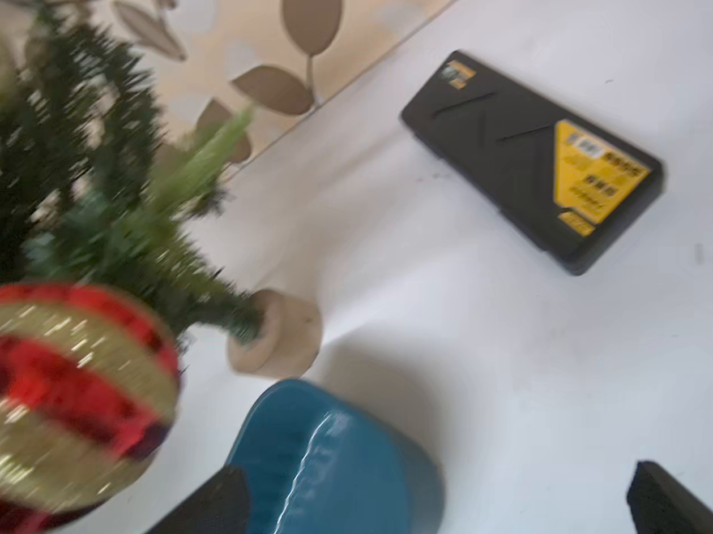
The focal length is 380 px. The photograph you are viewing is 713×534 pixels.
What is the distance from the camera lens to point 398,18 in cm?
49.3

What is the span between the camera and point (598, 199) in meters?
0.235

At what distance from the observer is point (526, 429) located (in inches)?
9.43

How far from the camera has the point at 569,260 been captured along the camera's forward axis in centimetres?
23.7

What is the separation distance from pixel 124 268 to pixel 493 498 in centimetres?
25.0

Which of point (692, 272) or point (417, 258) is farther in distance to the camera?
point (417, 258)

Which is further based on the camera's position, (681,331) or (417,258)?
(417,258)

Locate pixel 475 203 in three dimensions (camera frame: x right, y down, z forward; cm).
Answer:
(10.8, -5.3, 32.8)

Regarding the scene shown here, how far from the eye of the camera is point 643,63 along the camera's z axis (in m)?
0.274

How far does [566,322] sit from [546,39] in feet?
0.872

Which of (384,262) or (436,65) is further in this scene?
(436,65)

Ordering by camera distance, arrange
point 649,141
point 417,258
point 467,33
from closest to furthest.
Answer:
point 649,141
point 417,258
point 467,33

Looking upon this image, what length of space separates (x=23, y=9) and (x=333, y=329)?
0.461m

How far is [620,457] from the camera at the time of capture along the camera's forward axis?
0.658 ft

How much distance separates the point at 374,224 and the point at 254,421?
0.201m

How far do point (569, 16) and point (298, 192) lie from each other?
1.167 feet

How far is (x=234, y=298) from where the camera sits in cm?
34.3

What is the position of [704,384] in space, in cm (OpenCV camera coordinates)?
(20.1, 6.4, 18.5)

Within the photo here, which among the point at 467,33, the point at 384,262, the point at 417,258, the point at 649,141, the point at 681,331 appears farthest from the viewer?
the point at 467,33

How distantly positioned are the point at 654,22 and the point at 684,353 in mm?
261

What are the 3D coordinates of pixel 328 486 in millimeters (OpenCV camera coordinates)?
(-20, 171, 324)

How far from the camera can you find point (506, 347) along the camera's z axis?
0.877 ft

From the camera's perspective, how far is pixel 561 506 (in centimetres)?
21.2
